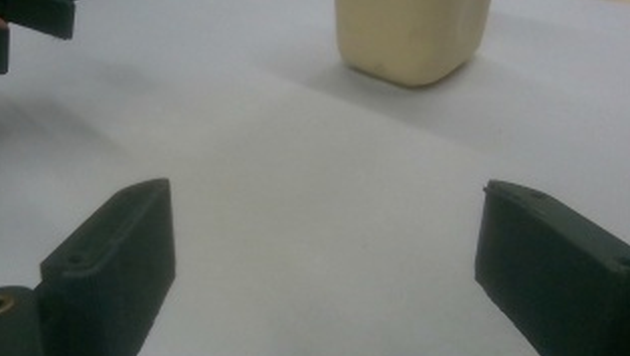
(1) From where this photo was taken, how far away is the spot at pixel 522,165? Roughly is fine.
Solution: Somewhere near 23 cm.
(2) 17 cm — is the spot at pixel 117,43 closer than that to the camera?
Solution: no
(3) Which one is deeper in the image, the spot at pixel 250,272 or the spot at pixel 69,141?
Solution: The farther one is the spot at pixel 69,141.
